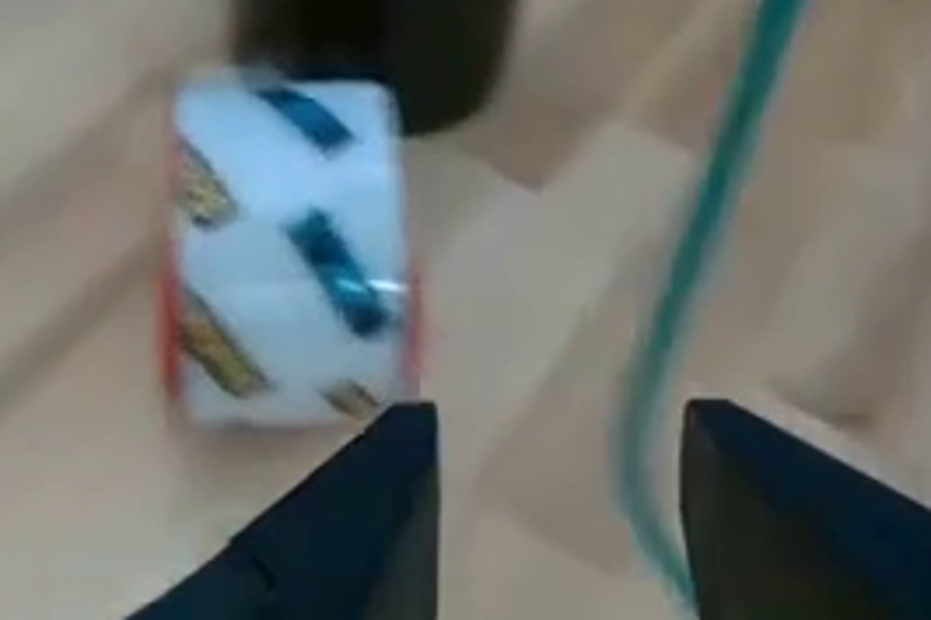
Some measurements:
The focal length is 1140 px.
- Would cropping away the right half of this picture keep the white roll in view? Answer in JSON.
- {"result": "yes"}
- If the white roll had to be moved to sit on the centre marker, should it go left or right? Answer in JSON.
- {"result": "right"}
